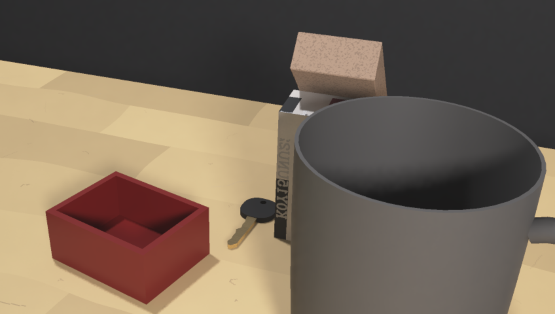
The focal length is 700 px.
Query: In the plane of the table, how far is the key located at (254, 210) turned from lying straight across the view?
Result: Around 68°
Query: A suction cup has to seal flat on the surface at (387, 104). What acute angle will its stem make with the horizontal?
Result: Around 0°
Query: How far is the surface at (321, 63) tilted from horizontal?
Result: Around 47°
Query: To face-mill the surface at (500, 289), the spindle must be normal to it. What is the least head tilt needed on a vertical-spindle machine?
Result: Around 89°
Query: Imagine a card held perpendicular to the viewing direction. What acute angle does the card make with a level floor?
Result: Around 62°
